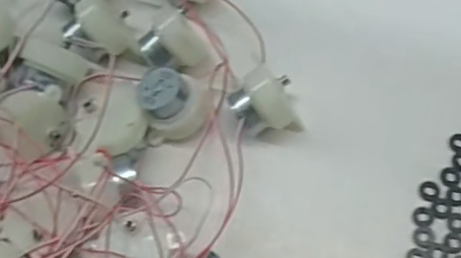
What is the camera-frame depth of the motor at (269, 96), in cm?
28.0
